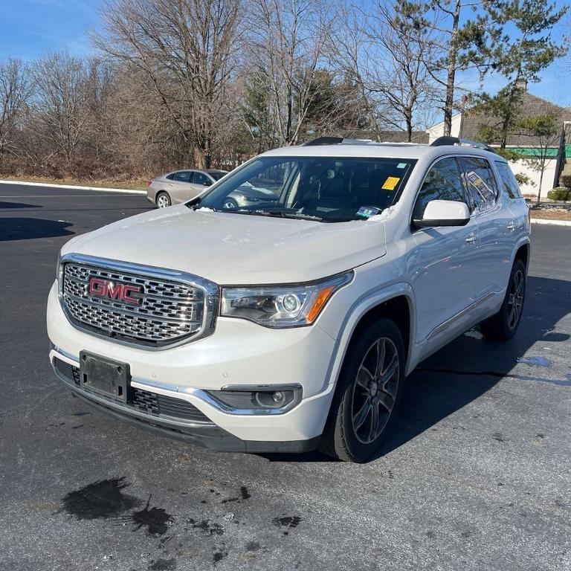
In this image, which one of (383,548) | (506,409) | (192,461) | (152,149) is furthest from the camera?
(152,149)

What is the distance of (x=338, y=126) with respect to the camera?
23938 mm

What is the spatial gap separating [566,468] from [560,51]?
848 inches

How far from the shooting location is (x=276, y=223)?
12.0 ft

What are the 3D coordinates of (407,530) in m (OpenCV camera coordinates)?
(0.59, 1.18, 2.83)

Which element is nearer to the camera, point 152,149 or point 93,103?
point 152,149

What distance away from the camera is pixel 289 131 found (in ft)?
77.6

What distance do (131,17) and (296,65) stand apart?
1076 cm

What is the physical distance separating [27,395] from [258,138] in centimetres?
2534

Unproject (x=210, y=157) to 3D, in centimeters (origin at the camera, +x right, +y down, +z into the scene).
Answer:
(-403, -681, 3136)

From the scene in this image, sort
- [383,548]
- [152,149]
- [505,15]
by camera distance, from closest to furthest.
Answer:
[383,548] < [505,15] < [152,149]

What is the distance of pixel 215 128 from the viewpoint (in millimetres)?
29344

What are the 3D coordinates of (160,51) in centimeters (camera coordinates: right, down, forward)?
(-614, -1147, 2878)

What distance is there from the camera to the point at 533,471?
3436mm

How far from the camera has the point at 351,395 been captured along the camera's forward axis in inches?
123

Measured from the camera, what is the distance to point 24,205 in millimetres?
18969

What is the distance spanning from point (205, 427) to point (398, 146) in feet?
9.05

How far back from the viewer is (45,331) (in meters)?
5.70

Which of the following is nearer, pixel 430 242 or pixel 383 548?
pixel 383 548

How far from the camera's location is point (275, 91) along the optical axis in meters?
22.5

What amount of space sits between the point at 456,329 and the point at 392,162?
4.62 ft

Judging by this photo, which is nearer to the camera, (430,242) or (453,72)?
(430,242)

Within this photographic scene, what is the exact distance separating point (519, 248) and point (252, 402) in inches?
166
